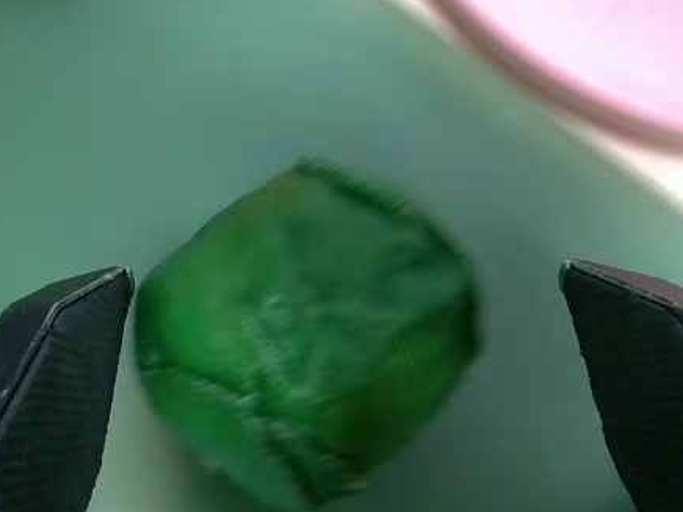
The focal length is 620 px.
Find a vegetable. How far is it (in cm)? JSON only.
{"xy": [307, 324], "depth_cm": 9.1}
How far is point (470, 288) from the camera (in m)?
0.10
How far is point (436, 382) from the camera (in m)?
0.10
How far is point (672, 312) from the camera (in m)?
0.07
